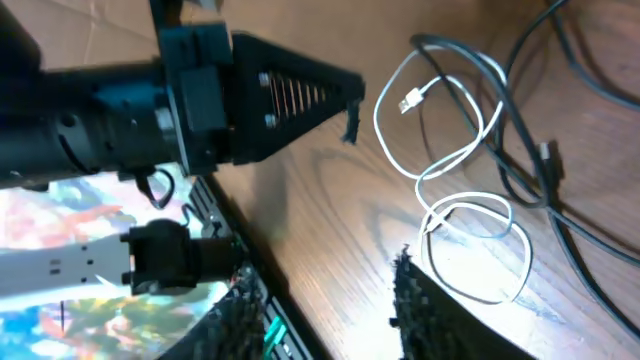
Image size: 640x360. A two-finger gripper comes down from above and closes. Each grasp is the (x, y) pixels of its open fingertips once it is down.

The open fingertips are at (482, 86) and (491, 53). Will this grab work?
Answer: No

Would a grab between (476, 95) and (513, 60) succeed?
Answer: Yes

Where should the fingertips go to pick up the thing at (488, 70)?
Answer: [[472, 81], [501, 57]]

